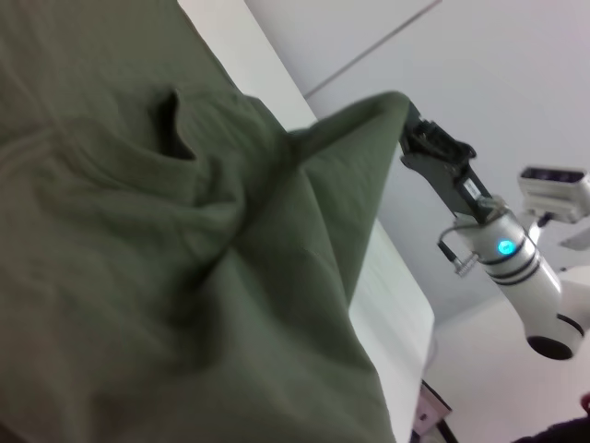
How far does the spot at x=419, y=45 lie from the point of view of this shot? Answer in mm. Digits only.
846
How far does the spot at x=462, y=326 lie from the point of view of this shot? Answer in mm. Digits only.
2399
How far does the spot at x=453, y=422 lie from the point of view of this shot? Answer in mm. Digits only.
2525
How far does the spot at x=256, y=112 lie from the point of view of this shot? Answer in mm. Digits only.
539
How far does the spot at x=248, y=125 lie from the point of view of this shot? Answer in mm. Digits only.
498
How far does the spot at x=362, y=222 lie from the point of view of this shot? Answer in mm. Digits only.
425
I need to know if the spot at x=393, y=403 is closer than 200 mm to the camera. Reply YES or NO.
NO
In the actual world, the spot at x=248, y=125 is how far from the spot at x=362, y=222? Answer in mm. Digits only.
146
